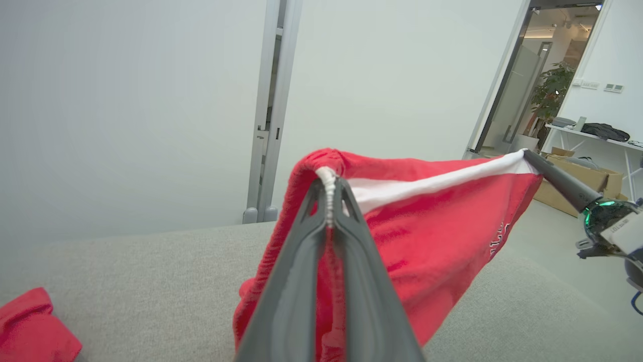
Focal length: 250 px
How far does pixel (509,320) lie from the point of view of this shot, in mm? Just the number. 377
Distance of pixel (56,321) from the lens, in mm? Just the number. 203
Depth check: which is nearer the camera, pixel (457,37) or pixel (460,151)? pixel (457,37)
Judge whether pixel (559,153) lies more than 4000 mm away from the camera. No
